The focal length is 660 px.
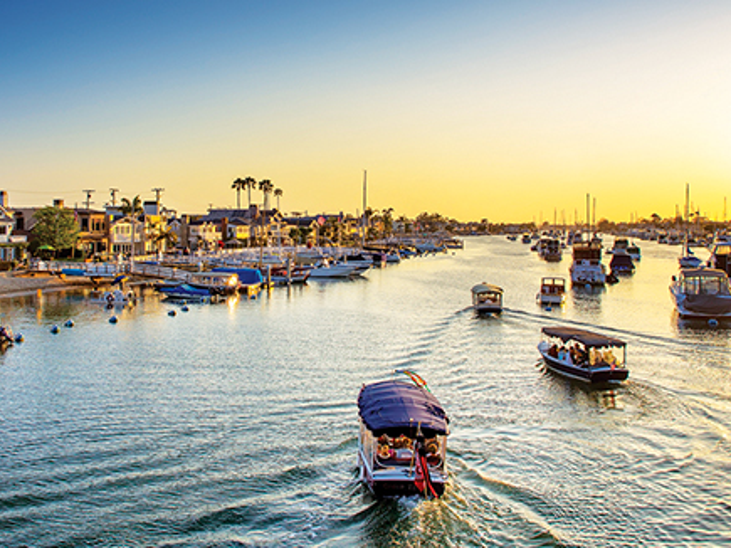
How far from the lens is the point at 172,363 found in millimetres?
38467

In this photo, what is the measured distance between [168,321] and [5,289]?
2443cm

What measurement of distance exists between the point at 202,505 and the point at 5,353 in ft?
90.5

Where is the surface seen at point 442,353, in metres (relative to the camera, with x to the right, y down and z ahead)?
(4.82, 5.08, 42.83)

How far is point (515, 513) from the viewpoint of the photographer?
19.6 meters

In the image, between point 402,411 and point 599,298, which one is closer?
point 402,411

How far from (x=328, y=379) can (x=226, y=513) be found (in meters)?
16.8

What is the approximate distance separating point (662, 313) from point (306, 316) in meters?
33.0

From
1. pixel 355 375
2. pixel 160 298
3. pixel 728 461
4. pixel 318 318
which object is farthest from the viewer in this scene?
pixel 160 298

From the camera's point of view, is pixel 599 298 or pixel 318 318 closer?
pixel 318 318

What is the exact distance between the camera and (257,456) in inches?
898

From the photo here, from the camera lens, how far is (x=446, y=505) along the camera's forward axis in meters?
19.6

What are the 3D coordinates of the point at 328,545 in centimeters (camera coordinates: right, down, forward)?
(-98, 702, 1713)

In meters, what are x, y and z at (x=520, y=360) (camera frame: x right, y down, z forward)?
(9.18, 5.21, 40.97)

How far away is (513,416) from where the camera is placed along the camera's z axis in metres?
29.1

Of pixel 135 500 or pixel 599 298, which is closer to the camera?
pixel 135 500

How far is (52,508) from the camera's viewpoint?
59.9 feet

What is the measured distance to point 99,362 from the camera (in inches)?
1499

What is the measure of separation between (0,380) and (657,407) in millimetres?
31863

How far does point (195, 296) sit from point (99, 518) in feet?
188

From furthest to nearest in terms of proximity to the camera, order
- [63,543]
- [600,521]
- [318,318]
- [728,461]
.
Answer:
[318,318]
[728,461]
[600,521]
[63,543]

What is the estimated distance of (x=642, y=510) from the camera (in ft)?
67.1

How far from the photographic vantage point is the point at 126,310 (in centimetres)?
6265
